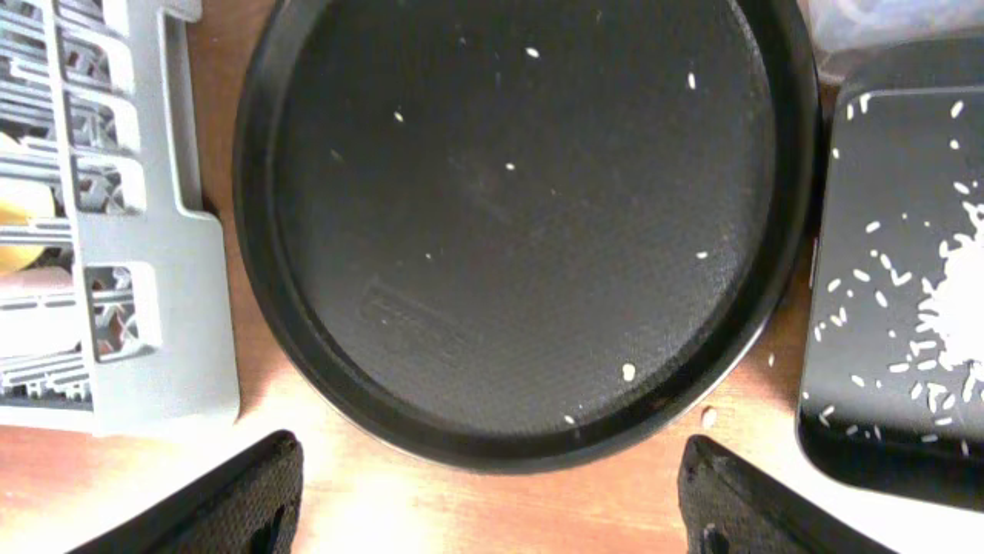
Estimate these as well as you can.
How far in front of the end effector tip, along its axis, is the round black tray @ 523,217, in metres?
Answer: Around 0.217 metres
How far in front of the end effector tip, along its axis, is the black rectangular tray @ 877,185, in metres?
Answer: Around 0.160 metres
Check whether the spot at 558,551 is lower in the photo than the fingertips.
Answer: Yes
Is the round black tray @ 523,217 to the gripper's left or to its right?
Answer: Right
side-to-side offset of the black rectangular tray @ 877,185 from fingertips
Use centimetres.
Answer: Right: 18.3 centimetres
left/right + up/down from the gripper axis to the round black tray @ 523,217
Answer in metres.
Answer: Right: 0.020 metres, down: 0.022 metres
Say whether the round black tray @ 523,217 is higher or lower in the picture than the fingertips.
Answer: Higher
